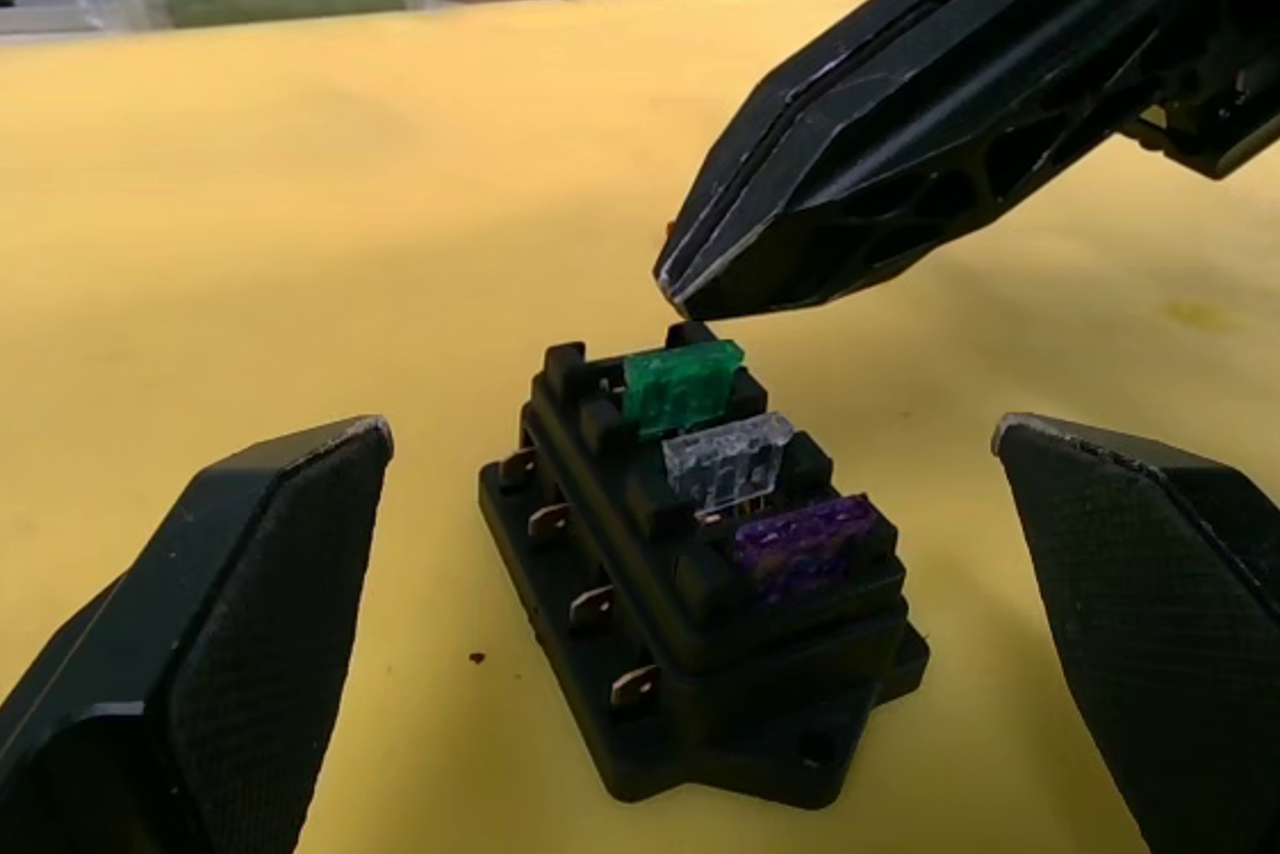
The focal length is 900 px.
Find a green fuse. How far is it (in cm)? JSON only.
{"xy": [675, 386], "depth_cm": 12.8}
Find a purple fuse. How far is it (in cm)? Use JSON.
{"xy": [791, 552], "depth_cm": 10.9}
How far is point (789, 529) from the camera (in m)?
0.110
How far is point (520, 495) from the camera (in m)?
0.150
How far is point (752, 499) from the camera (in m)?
0.129
